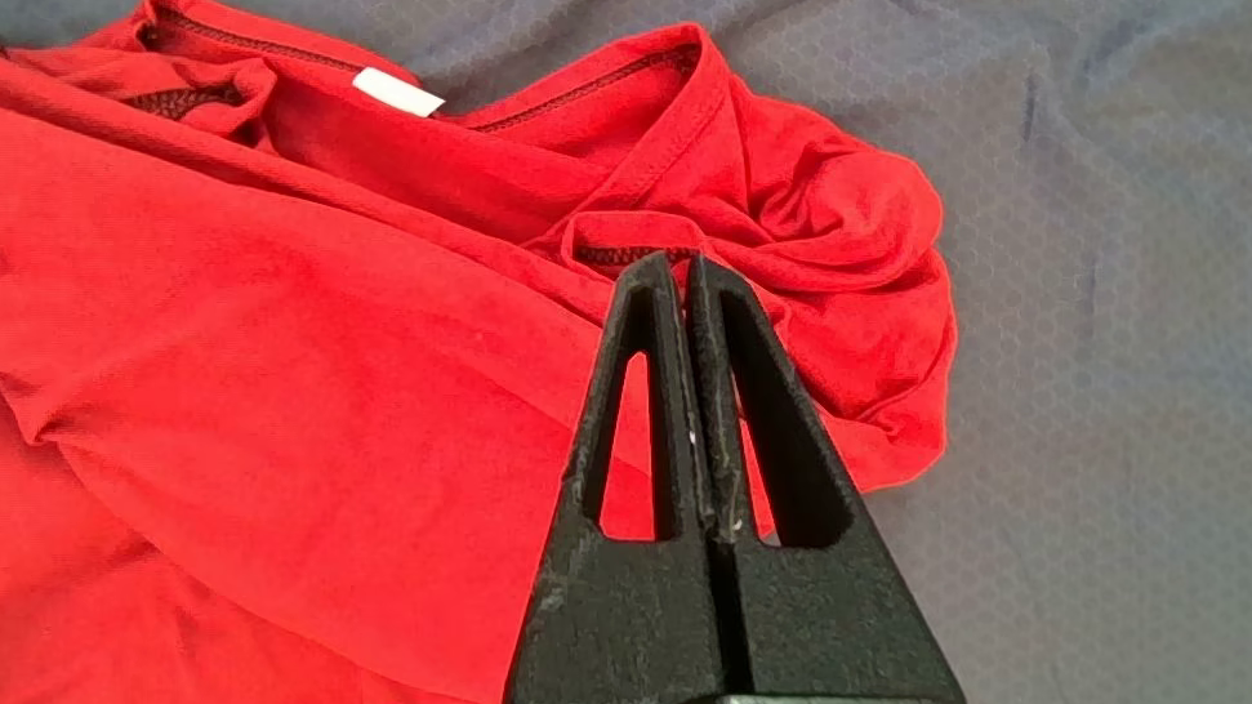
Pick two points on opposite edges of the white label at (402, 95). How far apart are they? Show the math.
Actual size ≈ 3.0 cm
Edges: (356, 75), (435, 110)
Size in the image = √((435 − 356)² + (110 − 75)²) = 86 px
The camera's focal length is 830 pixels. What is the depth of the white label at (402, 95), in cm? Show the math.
Distance from the camera = focal length × actual size ÷ size in the image = 830 × 3.0 ÷ 86 = 29.0 cm
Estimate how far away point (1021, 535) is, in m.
0.314
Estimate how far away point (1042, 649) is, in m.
0.313
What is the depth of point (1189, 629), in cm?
31.5
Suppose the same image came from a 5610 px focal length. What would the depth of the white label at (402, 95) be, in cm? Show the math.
Distance from the camera = focal length × actual size ÷ size in the image = 5610 × 3.0 ÷ 86 = 195.7 cm
